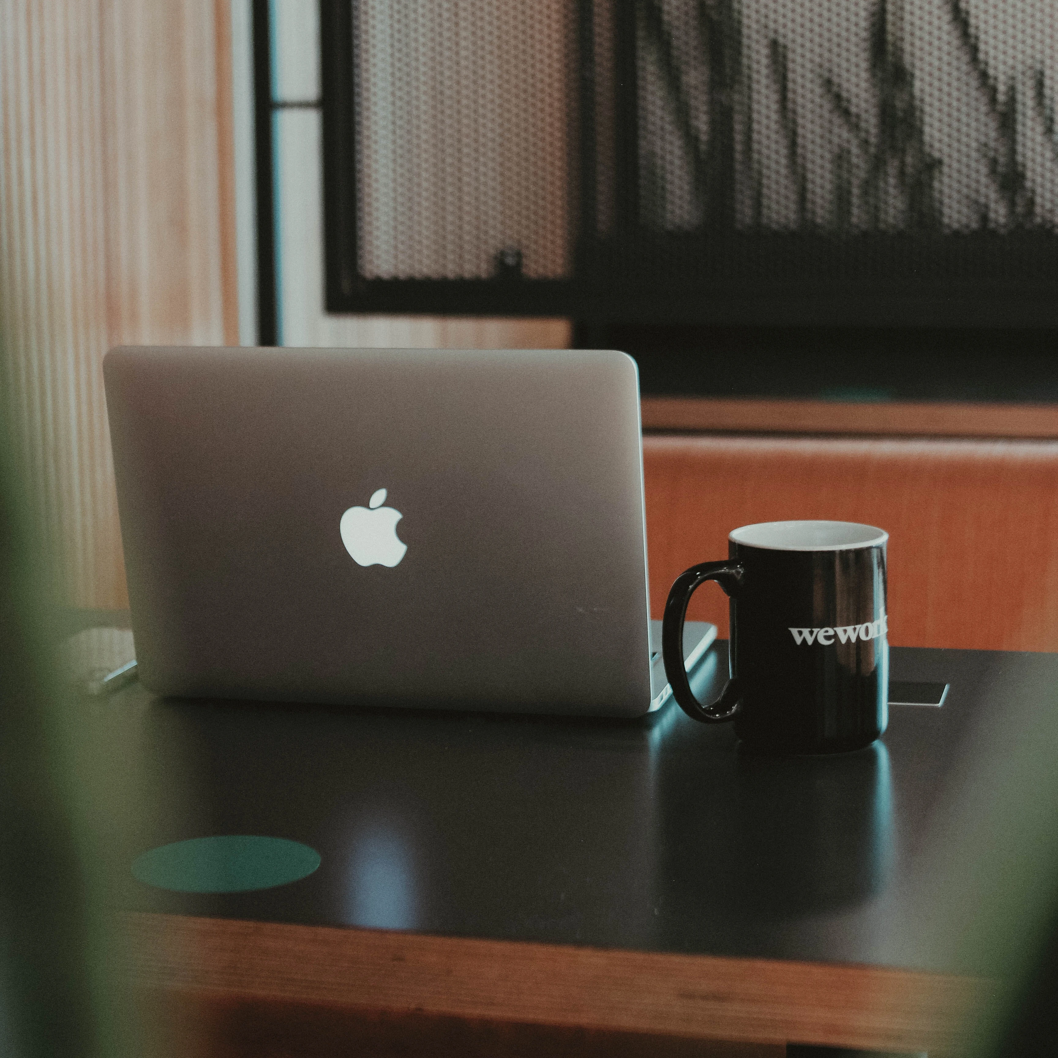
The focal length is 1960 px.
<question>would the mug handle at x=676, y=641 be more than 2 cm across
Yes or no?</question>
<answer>yes</answer>
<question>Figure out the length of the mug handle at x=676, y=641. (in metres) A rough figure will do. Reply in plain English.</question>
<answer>The longest visible dimension of the mug handle at x=676, y=641 is 0.09 m.</answer>
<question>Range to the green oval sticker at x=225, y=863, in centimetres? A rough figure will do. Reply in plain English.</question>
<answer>From the viewpoint of this photo, the green oval sticker at x=225, y=863 is 95 cm away.</answer>
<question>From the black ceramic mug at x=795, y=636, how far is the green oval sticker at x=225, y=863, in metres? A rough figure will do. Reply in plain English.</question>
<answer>The direct distance between the black ceramic mug at x=795, y=636 and the green oval sticker at x=225, y=863 works out to 0.33 m.</answer>
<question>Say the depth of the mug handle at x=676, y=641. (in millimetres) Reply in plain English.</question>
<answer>The camera sees the mug handle at x=676, y=641 at a depth of 1087 mm.</answer>
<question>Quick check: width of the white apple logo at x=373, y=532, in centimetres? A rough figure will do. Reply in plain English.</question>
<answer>Edge to edge, the white apple logo at x=373, y=532 spans 4 cm.</answer>
